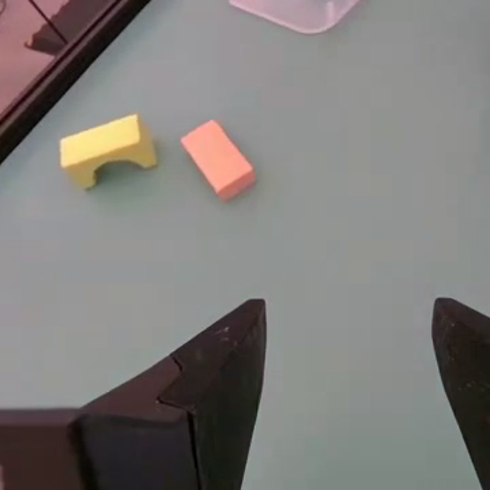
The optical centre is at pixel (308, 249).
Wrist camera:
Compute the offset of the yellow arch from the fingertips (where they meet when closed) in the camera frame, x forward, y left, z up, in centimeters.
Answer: (20.3, 15.3, 9.1)
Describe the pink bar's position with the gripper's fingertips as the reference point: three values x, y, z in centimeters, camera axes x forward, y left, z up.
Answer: (20.2, 7.5, 8.3)
